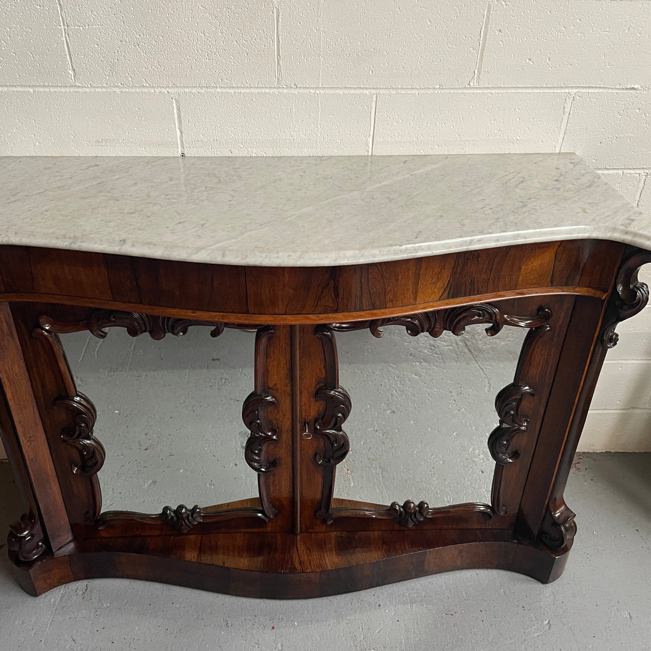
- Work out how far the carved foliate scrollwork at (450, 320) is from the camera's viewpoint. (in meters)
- 1.57 m.
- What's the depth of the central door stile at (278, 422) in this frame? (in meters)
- 1.71 m.
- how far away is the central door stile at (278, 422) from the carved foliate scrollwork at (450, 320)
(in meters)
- 0.39 m.
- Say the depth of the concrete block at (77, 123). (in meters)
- 1.71 m.
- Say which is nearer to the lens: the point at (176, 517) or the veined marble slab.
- The veined marble slab.
